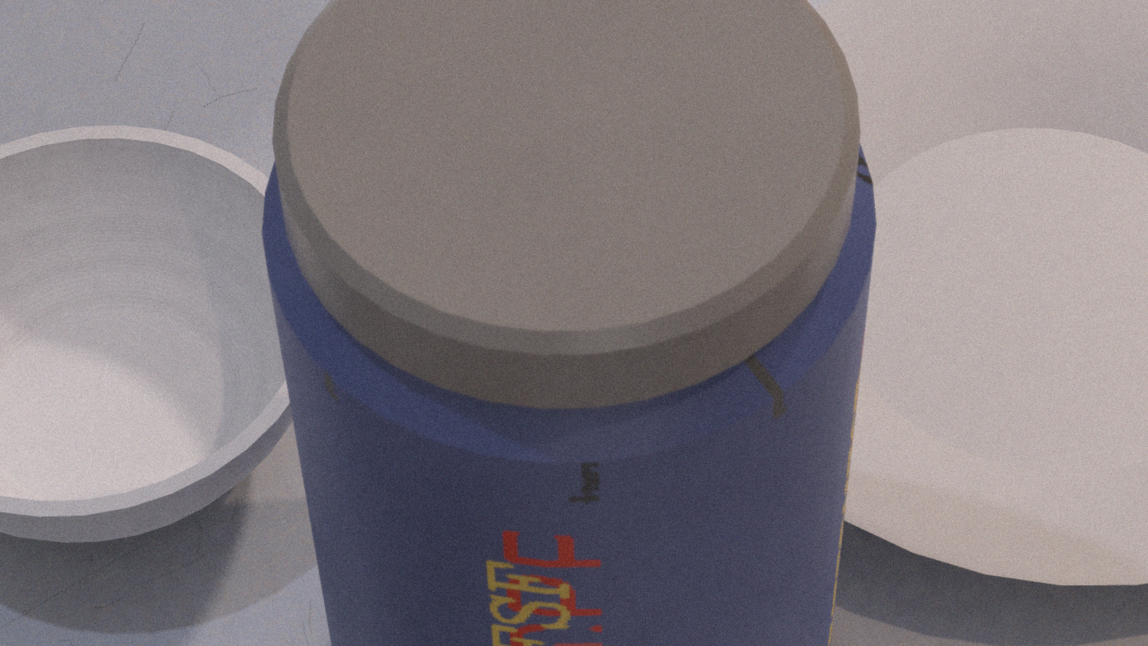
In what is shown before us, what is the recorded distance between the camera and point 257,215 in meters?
0.498

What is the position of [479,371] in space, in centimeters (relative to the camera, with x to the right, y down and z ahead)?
(-1.1, 0.6, 33.7)

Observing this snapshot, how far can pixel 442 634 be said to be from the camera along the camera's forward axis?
0.387 metres

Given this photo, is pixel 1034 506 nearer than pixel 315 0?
Yes

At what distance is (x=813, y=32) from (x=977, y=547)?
0.134 meters

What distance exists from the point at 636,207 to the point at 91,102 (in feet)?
0.758

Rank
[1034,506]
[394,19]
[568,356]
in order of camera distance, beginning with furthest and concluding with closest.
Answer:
1. [1034,506]
2. [394,19]
3. [568,356]

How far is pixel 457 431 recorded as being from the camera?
346mm

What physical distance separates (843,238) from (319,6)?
0.231 metres

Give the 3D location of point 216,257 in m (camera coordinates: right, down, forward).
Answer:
(-0.064, -0.012, 0.508)

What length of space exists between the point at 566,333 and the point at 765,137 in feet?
0.126

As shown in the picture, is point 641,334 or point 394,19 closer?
point 641,334

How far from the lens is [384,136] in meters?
0.350

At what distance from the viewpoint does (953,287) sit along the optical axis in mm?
513

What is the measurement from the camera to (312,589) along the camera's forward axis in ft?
1.581

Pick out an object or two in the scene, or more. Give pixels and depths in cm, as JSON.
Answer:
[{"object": "jar", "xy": [571, 317], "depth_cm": 33.3}]

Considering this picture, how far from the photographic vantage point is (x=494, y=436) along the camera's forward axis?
13.59 inches

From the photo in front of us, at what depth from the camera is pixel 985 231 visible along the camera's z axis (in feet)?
1.707
